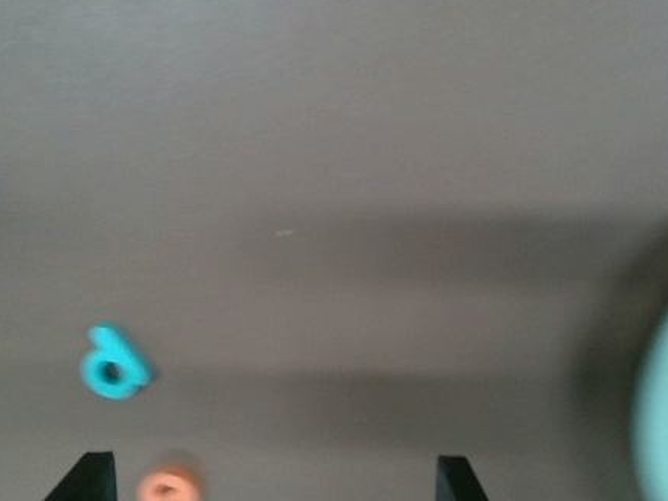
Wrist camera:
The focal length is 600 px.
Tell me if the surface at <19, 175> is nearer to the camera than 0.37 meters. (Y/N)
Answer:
Y
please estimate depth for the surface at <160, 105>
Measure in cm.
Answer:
24.6 centimeters
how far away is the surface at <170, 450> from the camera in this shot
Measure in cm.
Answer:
27.8 centimeters
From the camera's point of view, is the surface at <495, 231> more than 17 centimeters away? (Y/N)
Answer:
Y
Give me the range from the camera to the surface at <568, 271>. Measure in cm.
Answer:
25.6 centimeters
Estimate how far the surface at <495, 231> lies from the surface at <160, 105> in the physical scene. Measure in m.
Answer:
0.149 meters
